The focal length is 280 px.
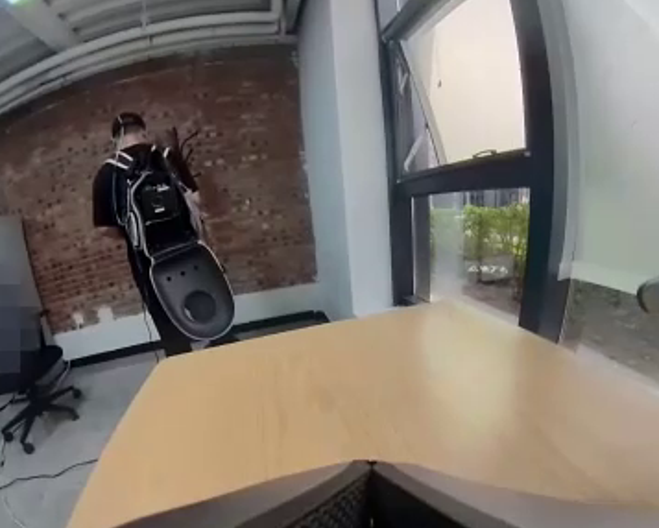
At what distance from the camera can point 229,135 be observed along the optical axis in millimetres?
2334

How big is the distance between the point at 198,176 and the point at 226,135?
409 millimetres

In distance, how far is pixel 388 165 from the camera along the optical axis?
4.828 feet

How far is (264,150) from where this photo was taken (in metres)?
2.424

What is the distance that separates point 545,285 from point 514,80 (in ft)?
2.466

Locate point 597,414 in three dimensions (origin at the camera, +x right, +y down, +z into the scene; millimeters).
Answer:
(273, 142, 178)

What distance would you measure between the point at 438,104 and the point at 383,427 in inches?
58.46

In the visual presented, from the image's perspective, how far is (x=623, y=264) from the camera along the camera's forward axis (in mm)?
475

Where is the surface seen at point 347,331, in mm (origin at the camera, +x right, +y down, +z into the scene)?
(32, 120, 485)

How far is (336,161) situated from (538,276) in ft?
3.863

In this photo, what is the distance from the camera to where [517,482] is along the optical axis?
0.142 m

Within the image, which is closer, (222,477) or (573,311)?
(222,477)

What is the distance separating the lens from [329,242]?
1.940 metres

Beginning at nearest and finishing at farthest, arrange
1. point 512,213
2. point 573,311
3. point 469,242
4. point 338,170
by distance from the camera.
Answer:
1. point 573,311
2. point 512,213
3. point 469,242
4. point 338,170

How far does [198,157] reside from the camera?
2.298 meters

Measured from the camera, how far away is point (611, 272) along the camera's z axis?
504 millimetres

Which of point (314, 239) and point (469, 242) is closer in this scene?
point (469, 242)

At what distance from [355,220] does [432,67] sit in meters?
0.870

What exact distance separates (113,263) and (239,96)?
70.08 inches

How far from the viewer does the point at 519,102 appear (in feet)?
2.663

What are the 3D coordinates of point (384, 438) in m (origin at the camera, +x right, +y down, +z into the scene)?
(0.050, 0.164, 0.225)

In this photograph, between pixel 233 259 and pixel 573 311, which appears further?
pixel 233 259

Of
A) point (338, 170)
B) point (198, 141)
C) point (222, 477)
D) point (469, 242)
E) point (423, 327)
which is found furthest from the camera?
point (198, 141)
